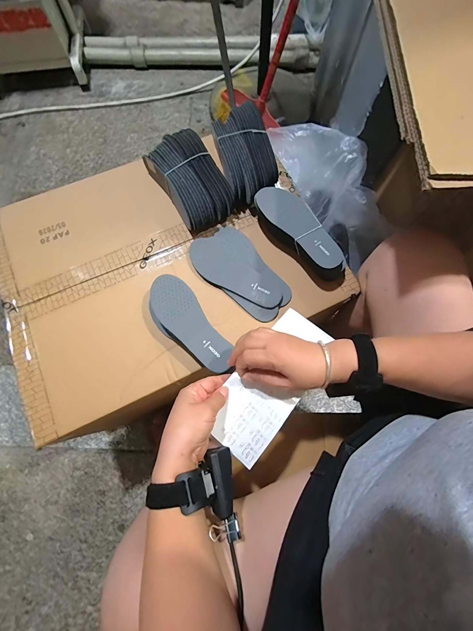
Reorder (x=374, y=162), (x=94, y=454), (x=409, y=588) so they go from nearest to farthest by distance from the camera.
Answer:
1. (x=409, y=588)
2. (x=94, y=454)
3. (x=374, y=162)

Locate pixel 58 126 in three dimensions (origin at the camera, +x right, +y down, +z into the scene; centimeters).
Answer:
(-74.2, -78.8, 110.6)

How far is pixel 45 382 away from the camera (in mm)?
438

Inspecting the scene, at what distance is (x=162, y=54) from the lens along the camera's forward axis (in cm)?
118.5

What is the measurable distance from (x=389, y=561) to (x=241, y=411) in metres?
0.20

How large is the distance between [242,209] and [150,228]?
0.19 m

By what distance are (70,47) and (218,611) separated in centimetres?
175.8

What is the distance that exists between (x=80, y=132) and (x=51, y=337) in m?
1.06

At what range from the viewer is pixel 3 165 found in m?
1.03

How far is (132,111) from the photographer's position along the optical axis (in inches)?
44.82

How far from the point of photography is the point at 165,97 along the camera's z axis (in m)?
1.17

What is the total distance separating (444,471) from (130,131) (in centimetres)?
139.6

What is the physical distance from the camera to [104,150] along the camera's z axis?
1063 millimetres

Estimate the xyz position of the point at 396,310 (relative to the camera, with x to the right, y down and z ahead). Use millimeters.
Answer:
(246, -7, 407)

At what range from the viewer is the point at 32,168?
1022mm

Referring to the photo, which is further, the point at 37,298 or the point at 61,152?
the point at 61,152

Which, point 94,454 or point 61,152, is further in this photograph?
point 61,152

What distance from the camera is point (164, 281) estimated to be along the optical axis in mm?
458

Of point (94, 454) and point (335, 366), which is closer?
point (335, 366)

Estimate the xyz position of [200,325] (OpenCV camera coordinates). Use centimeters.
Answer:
(-5.9, 1.6, 43.8)

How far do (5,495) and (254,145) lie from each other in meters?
1.02

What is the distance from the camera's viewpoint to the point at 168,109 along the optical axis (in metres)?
1.14

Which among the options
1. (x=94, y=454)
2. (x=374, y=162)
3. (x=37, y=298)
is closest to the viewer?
(x=37, y=298)
